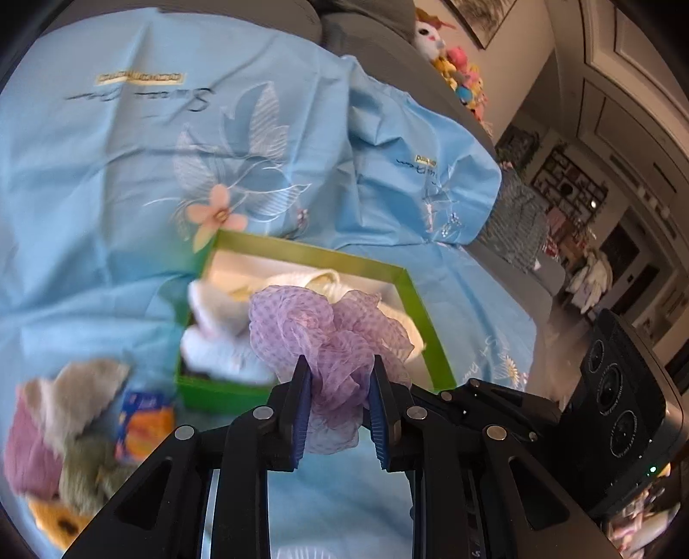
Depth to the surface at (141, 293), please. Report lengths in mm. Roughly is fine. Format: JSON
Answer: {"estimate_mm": 262}
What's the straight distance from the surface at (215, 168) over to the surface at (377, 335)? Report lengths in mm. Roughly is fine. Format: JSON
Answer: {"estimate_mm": 257}
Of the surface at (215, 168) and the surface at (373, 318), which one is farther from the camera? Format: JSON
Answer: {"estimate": "surface at (215, 168)"}
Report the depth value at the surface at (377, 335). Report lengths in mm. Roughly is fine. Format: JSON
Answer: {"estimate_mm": 147}
